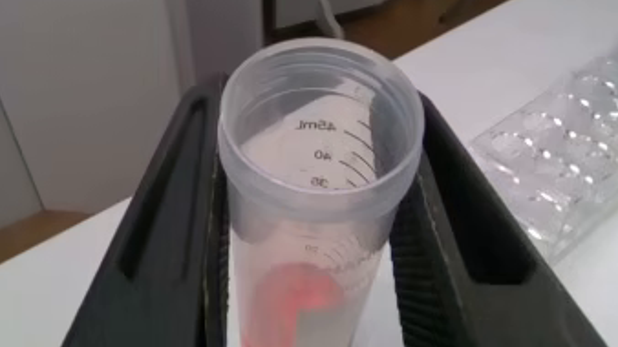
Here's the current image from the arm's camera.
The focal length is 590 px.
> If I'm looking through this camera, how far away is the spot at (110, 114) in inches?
46.3 inches
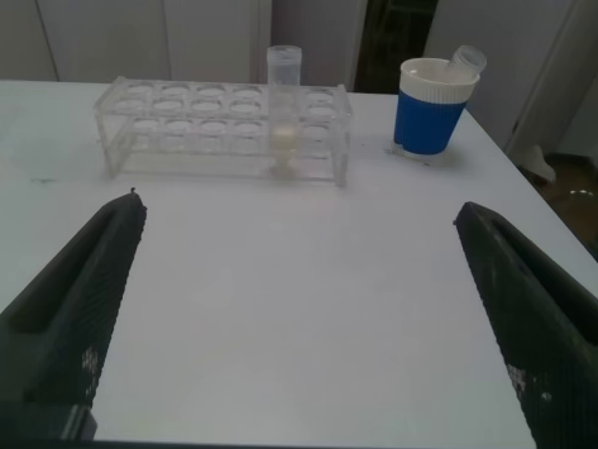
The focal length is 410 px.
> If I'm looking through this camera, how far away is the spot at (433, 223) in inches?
15.1 inches
